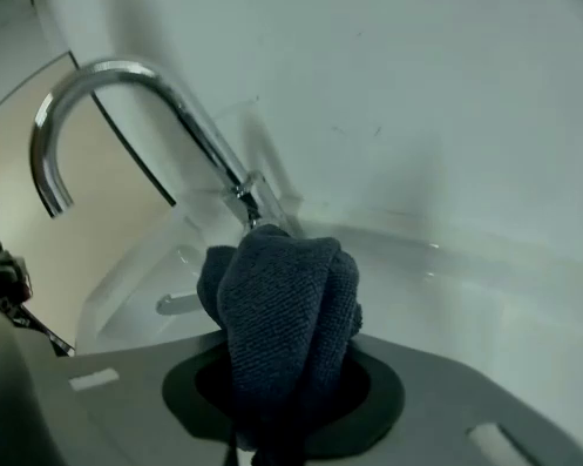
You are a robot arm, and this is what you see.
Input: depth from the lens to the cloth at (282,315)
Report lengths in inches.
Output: 2.5
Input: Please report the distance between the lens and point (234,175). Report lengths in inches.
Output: 5.6
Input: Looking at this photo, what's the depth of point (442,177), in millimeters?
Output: 104
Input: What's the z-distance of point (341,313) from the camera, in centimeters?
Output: 6.8
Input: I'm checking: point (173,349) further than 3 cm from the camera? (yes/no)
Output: Yes
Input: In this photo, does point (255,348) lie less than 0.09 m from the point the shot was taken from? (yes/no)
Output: Yes
